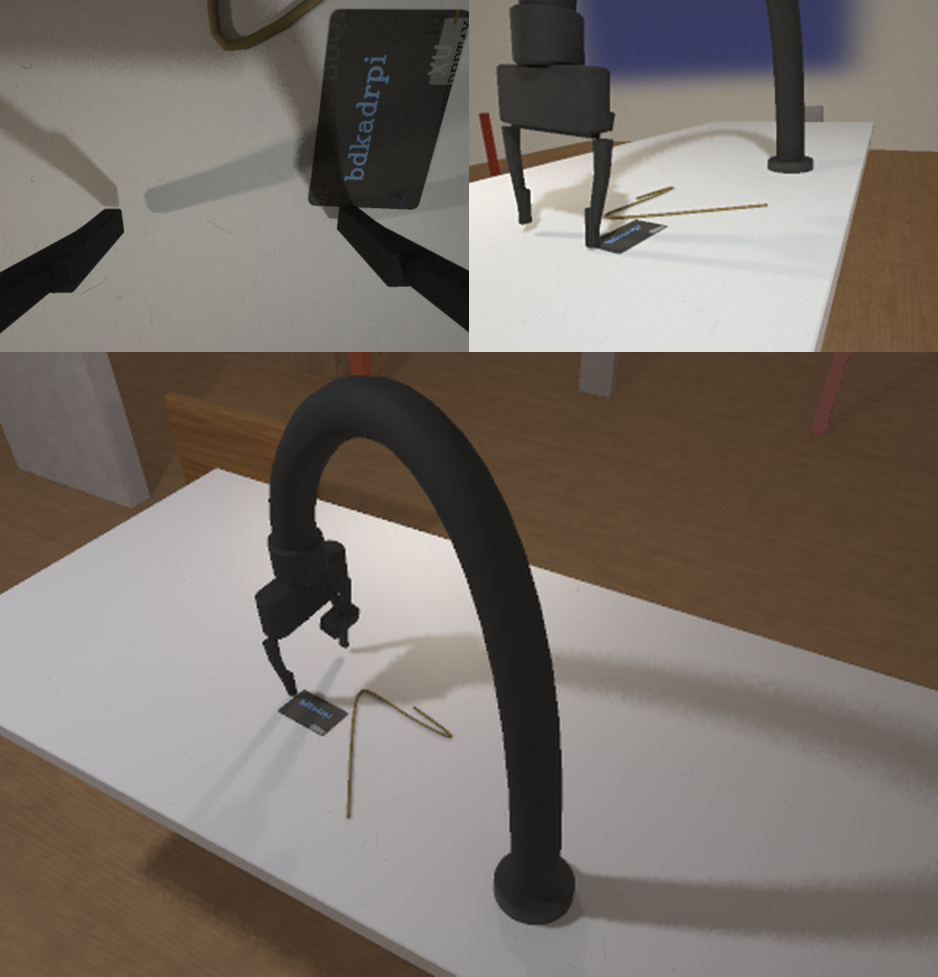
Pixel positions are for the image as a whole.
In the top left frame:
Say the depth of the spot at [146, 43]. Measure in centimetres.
approx. 11.0 centimetres
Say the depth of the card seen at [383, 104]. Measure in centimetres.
approx. 11.2 centimetres
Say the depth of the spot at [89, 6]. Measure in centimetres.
approx. 10.7 centimetres
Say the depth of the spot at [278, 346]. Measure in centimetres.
approx. 16.3 centimetres
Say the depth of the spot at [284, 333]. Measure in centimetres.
approx. 16.0 centimetres
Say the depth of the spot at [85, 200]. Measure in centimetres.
approx. 13.7 centimetres
